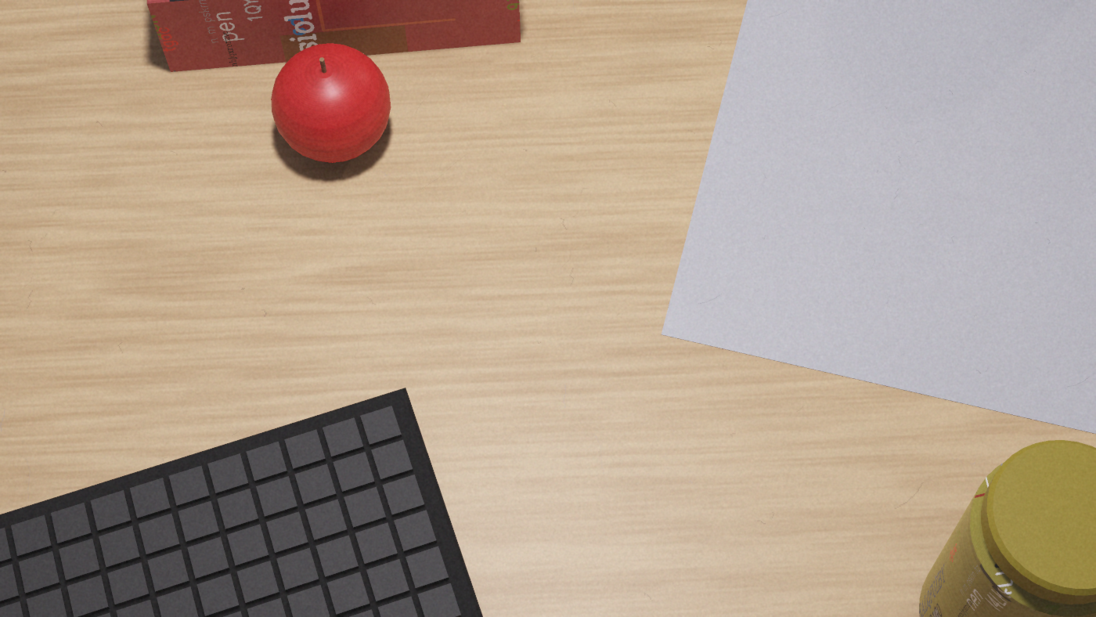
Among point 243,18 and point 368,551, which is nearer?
point 368,551

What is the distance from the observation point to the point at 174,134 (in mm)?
920

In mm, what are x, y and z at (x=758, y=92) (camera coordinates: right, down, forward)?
(115, -118, 928)

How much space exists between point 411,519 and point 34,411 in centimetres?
20.2

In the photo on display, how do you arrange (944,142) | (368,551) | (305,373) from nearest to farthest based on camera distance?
(368,551)
(305,373)
(944,142)

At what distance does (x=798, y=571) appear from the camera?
2.632 ft

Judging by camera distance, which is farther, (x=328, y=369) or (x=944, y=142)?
(x=944, y=142)

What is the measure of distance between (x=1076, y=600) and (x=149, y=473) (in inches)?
16.79

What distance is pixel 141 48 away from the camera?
0.946 m

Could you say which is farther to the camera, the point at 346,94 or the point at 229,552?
the point at 346,94

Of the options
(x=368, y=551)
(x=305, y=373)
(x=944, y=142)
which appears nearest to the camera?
(x=368, y=551)

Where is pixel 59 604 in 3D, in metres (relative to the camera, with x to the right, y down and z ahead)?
(-0.225, 0.136, 0.780)

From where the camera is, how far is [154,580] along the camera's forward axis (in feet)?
2.577

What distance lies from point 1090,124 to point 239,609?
20.24 inches

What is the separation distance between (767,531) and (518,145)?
251 millimetres

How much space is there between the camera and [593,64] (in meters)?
0.938

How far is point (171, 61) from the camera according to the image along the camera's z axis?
0.929 metres

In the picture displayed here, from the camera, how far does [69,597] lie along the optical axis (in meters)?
0.785

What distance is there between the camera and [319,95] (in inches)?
33.99

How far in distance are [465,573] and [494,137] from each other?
251 millimetres

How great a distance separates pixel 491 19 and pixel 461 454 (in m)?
0.247

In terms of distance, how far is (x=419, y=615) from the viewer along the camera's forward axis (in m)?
0.780

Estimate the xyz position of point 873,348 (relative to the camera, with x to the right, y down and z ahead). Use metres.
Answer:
(0.164, 0.020, 0.856)
